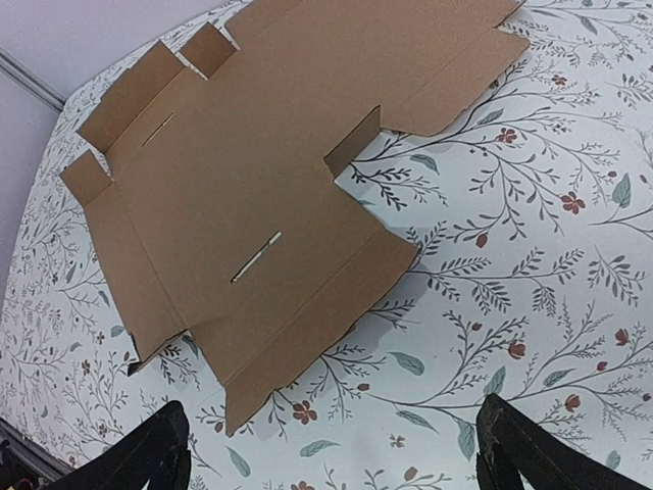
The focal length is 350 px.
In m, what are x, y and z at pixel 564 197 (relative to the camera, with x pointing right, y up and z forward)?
(0.177, 0.034, 0.217)

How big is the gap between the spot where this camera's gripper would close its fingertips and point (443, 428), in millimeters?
145

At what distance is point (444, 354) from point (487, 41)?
0.297 metres

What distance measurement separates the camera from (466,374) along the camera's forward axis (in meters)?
0.205

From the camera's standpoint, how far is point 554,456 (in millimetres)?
55

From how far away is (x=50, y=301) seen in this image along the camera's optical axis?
0.382 metres

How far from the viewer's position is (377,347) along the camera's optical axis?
0.757ft

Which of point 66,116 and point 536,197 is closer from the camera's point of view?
point 536,197

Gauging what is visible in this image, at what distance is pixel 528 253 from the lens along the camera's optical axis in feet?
0.708

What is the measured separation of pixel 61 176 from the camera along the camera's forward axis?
1.167 feet

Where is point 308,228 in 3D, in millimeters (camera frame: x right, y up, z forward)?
(-16, 12, 278)

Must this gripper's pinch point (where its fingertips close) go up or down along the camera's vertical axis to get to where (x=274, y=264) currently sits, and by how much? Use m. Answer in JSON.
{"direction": "up", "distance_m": 0.035}

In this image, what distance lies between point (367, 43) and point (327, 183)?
17.6cm

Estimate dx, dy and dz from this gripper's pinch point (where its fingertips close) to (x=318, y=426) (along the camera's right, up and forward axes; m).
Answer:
(-0.008, -0.077, 0.131)

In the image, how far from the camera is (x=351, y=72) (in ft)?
1.054

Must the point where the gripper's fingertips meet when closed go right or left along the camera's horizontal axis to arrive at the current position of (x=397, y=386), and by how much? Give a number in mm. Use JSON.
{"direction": "right", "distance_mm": 45}

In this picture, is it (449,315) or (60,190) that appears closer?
(449,315)

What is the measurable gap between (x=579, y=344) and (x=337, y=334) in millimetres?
164

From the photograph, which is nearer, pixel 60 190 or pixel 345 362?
pixel 345 362

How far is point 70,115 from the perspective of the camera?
0.564 metres

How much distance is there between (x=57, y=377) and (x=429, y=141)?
507 millimetres

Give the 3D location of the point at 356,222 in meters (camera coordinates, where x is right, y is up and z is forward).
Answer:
(0.022, 0.016, 0.266)

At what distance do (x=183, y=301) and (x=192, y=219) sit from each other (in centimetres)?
8.2

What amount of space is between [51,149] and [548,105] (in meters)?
0.830

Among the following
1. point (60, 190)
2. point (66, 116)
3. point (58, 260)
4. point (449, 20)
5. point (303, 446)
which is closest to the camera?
point (303, 446)

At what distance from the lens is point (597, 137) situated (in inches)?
8.65

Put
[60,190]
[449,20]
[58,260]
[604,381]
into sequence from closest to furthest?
[604,381]
[449,20]
[58,260]
[60,190]
